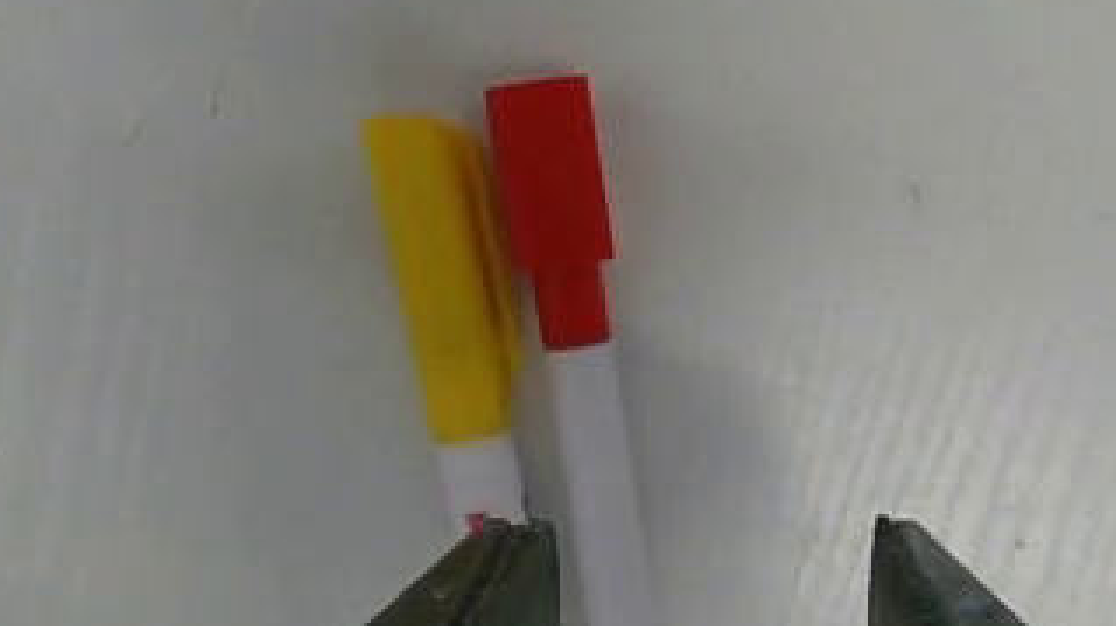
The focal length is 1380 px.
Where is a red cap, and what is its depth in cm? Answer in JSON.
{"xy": [540, 117], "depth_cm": 16.8}
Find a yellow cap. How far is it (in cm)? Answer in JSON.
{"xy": [432, 176], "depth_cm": 16.7}
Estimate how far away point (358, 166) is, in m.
0.178
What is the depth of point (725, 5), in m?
0.182
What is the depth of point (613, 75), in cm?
18.1
